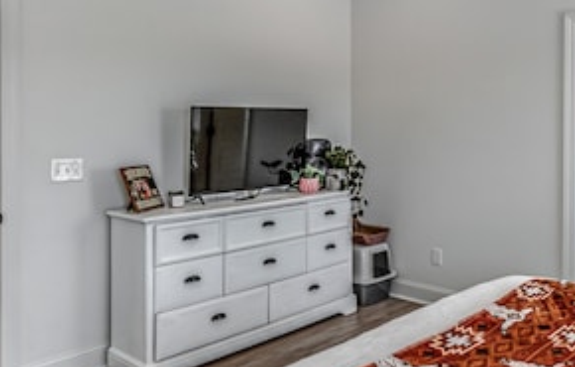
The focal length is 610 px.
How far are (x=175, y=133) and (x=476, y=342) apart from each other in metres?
2.52

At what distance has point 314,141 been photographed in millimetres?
4486

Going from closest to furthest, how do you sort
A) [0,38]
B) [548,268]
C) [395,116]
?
[0,38] < [548,268] < [395,116]

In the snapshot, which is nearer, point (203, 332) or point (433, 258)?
point (203, 332)

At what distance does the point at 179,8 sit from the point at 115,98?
71 cm

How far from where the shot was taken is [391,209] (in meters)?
4.75

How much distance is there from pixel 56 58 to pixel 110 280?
4.09 ft

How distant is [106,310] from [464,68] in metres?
2.77

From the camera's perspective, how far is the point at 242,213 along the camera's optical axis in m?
3.73

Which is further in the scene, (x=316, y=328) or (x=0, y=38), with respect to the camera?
(x=316, y=328)

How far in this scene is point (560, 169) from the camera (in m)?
3.72

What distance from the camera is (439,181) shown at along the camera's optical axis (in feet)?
14.4

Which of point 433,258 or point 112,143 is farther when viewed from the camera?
point 433,258

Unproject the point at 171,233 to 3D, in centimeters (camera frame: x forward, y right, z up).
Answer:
(342, -60, -26)

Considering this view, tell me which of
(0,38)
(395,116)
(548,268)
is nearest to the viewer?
(0,38)

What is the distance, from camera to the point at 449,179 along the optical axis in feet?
14.2

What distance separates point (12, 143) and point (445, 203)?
9.05ft

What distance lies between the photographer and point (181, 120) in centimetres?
392

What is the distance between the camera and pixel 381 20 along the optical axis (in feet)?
15.3

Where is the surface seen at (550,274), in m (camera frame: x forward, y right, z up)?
(3.80, 1.71, -0.59)

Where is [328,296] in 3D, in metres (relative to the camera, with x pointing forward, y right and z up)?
(4.28, 0.30, -0.77)

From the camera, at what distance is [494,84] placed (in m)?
4.02

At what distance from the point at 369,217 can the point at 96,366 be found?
2.26 meters
